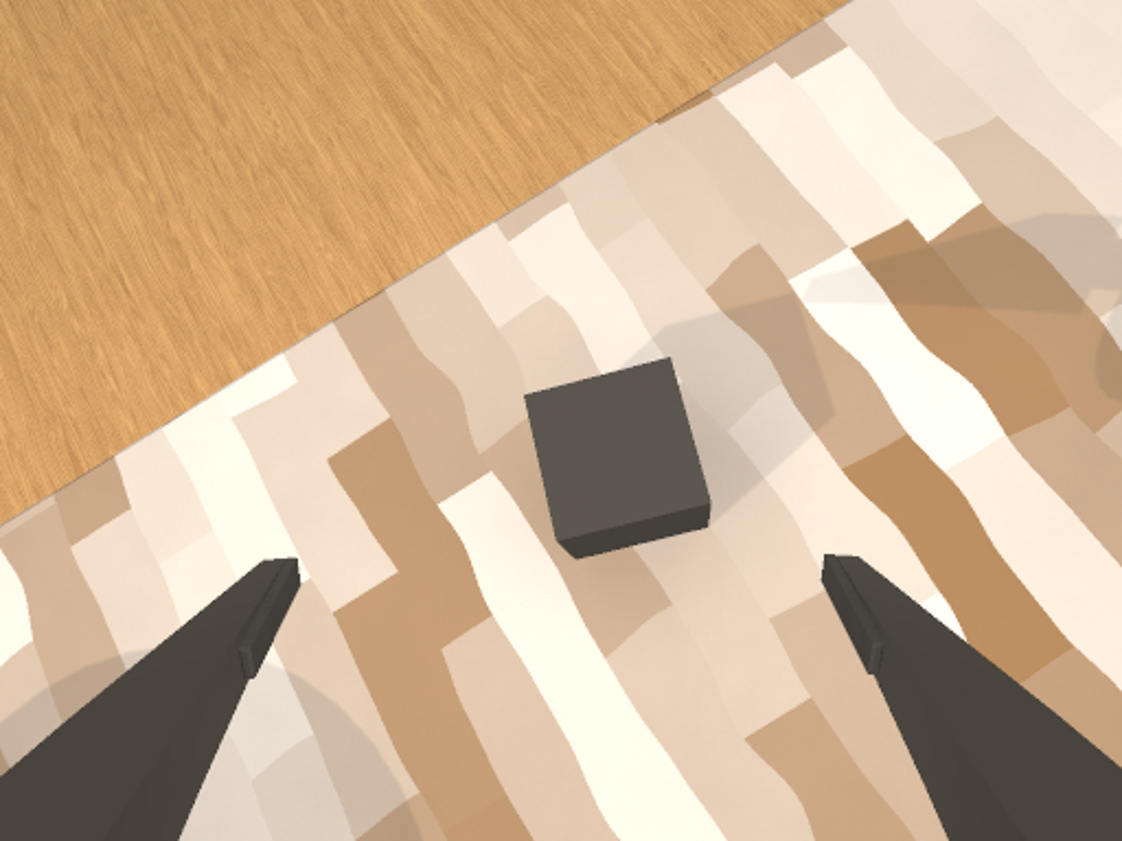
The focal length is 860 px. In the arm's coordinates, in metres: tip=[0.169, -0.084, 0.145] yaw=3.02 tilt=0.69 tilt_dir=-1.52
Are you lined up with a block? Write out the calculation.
Block: pixel (619, 461)
Going straight down, the gripper lands at: (613, 608)
Offset right in the picture ~ 0.006 m
Offset up in the picture ~ 0.033 m
Picture right, in the arm's axes = (cos(yaw), sin(yaw)) = (cos(3.02), sin(3.02)) = (-0.993, 0.121)
Picture up, in the arm's axes = (-sin(yaw), cos(yaw)) = (-0.121, -0.993)
Move = offset right * picture right + offset up * picture up = 0.006 * (-0.993, 0.121) + 0.033 * (-0.121, -0.993) = (-0.010, -0.032) m
Goal = tip + move = (0.169, -0.084) + (-0.010, -0.032) = (0.159, -0.116) m
Distance to move = sqrt((-0.010)**2 + (-0.032)**2) = 0.034 m
Lined up (within 0.02 m)? 0.034 >= 0.02, so no
